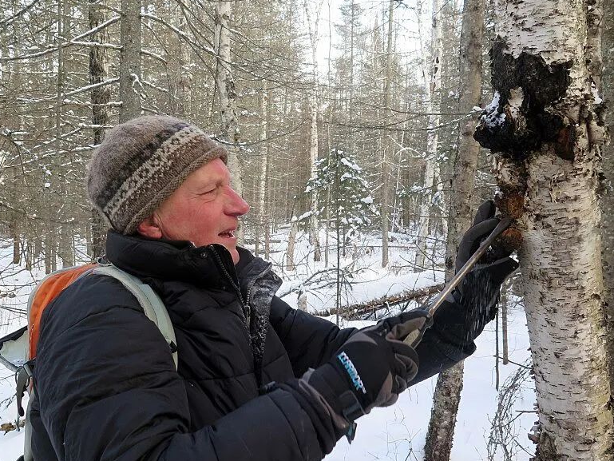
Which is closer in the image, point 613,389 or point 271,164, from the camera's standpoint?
point 613,389

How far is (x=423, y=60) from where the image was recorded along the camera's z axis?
15.1 metres

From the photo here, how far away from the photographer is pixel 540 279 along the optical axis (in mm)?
1404

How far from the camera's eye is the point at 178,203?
139cm

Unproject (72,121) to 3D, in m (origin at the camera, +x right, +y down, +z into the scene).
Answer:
(-4.24, -1.97, 7.81)

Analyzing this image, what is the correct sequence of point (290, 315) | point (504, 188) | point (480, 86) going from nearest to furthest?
point (504, 188), point (290, 315), point (480, 86)

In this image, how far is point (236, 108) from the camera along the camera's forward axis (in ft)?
19.6

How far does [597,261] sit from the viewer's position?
1400mm

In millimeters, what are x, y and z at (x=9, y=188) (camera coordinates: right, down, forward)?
(-2958, -412, 4298)

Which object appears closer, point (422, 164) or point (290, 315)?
point (290, 315)

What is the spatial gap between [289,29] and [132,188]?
13.0 meters

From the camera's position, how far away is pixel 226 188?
1.50m

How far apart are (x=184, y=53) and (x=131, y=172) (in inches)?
315

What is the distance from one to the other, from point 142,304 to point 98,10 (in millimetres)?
5772

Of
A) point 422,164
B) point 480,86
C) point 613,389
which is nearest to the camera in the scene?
point 613,389

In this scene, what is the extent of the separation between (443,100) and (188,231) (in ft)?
28.6

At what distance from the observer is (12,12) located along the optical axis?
466 cm

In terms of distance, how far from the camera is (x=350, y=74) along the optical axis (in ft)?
68.5

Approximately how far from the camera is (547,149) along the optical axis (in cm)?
133

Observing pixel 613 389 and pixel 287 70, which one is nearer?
pixel 613 389

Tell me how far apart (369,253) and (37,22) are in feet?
41.7

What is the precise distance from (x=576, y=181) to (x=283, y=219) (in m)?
27.9

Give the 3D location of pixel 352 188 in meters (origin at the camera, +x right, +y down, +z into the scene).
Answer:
(1.44, -1.31, 13.70)
